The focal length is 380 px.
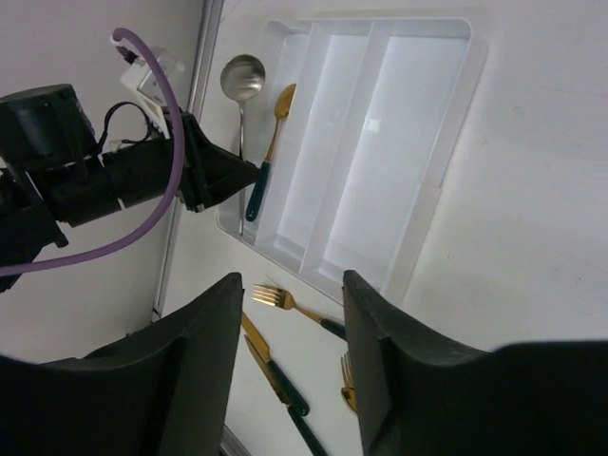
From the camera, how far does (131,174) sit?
1.083 feet

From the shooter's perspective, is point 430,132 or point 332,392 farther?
point 332,392

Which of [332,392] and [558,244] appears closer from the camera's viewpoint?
[558,244]

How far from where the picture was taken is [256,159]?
1.655ft

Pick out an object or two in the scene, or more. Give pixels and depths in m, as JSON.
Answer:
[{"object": "white tray", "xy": [454, 133], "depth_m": 0.322}, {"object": "gold spoon", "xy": [279, 116], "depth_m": 0.461}, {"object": "gold fork", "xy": [285, 299], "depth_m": 0.466}, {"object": "silver spoon", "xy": [242, 76], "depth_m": 0.387}]

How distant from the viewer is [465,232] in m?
0.322

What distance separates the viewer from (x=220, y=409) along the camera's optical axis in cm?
11.0

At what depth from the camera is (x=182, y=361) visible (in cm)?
7.8

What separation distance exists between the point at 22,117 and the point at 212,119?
0.327 meters

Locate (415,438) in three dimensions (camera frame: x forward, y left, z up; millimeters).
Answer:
(60, -18, -34)

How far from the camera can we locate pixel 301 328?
451mm

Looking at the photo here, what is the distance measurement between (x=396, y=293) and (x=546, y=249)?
12.6 cm

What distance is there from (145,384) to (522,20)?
361 millimetres

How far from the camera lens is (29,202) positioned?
0.302 m

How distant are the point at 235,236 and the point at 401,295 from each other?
22.8cm

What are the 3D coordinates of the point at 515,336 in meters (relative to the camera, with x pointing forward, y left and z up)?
(0.295, -0.166, -0.084)

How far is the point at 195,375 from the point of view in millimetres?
86

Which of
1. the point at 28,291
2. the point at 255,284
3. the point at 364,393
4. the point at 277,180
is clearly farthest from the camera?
the point at 28,291
